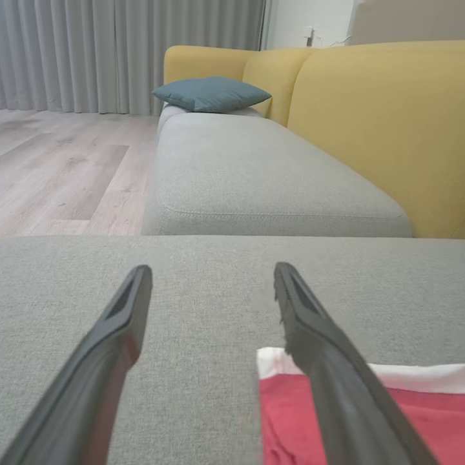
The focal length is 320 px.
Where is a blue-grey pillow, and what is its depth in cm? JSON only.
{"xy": [215, 94], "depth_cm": 156.0}
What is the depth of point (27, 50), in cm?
307.8
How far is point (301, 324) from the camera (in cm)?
7.9
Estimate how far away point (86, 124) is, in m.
2.843
